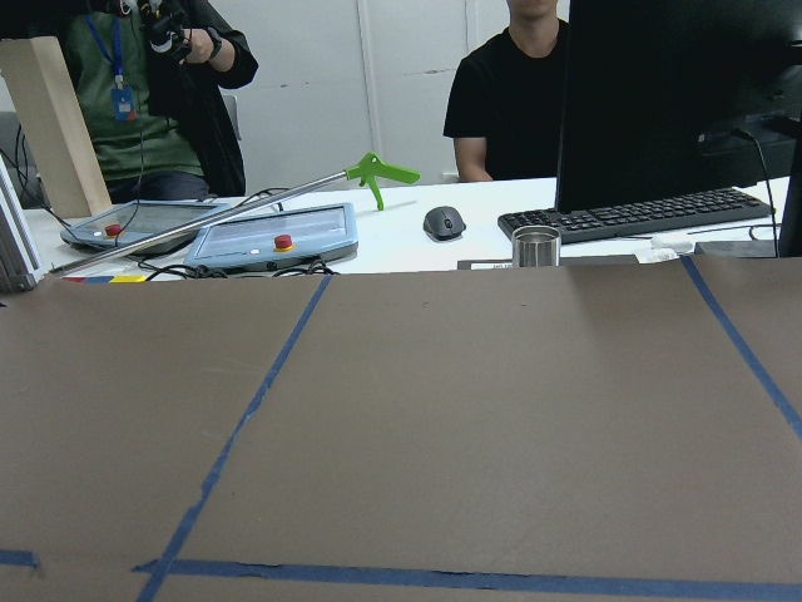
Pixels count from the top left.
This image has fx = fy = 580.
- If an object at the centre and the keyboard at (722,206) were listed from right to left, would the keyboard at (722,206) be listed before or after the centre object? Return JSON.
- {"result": "before"}
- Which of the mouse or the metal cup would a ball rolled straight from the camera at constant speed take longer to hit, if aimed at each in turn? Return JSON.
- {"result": "the mouse"}
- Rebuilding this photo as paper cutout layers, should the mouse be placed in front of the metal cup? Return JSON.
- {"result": "no"}
